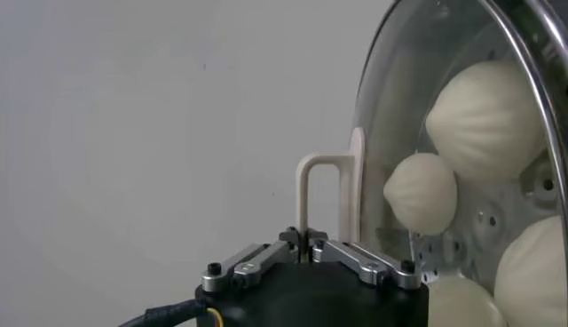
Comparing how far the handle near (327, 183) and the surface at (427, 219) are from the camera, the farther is the handle near (327, 183).
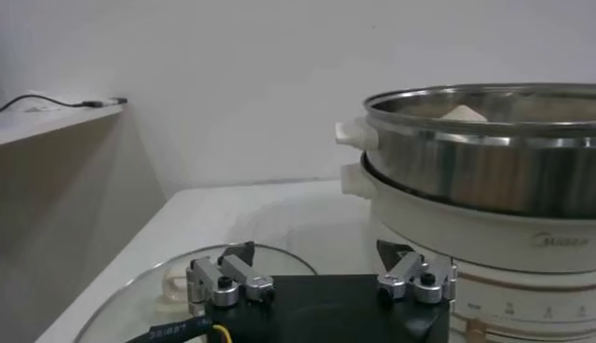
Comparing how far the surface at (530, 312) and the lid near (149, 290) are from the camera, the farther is the lid near (149, 290).
